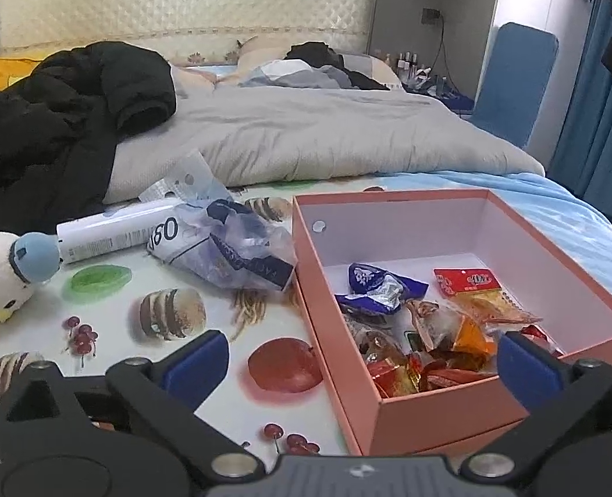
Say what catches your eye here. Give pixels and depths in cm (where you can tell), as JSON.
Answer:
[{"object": "pink open box", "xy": [569, 297], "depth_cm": 45.7}, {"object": "white tube", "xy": [113, 232], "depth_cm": 59.2}, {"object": "fruit-print sheet", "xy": [162, 329], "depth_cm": 50.1}, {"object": "black coat", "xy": [33, 138], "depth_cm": 62.9}, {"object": "clear plastic bag", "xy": [231, 242]}]

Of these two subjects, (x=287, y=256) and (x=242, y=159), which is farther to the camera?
(x=242, y=159)

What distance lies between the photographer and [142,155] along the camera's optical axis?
0.74m

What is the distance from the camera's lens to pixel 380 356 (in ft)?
1.38

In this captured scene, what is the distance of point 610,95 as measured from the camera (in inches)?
70.91

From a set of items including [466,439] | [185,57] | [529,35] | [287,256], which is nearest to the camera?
[466,439]

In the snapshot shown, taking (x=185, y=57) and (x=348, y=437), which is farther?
(x=185, y=57)

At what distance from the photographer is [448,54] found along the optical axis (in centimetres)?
198.5

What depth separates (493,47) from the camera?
5.585 ft

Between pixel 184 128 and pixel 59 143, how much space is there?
252 mm

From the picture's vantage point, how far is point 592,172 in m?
2.03

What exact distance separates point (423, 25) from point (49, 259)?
2.14 meters

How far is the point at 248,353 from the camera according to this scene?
0.49 metres

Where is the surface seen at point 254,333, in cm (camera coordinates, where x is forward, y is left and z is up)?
(51.2, 6.2, -10.1)

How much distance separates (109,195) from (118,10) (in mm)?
1351

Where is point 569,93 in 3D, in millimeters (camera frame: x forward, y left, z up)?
(2025, -1464, 881)

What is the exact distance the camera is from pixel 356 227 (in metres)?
0.60

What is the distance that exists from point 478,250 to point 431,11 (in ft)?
6.01
